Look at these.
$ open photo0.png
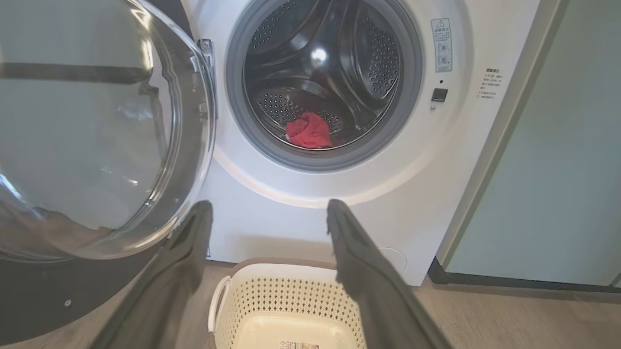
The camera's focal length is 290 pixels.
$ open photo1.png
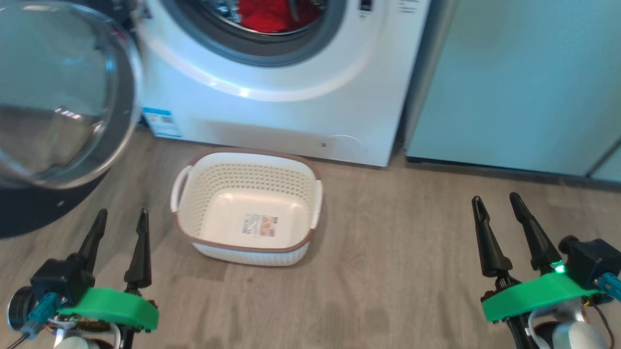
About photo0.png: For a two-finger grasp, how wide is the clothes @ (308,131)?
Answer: 3.1 inches
